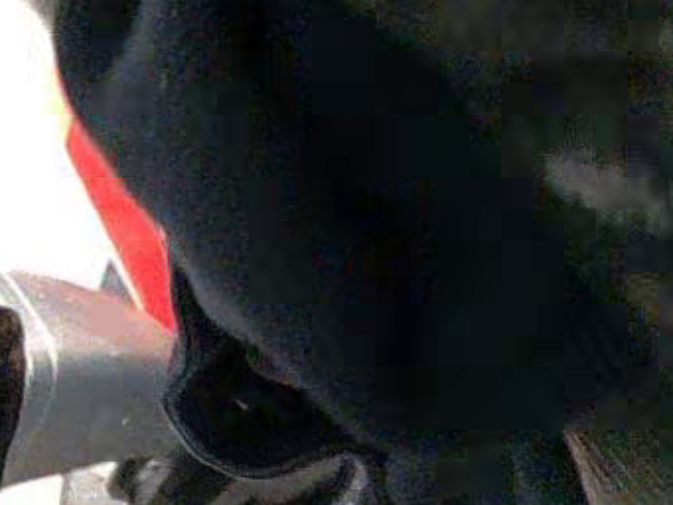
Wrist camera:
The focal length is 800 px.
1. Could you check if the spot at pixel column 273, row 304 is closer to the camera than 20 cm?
yes
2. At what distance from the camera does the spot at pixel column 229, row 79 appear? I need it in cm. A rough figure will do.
Estimated at 7 cm.
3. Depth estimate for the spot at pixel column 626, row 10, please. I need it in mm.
It's 80 mm away.
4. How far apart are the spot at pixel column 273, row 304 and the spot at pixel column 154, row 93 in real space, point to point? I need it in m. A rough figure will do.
approx 0.02 m
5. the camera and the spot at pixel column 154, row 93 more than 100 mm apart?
no
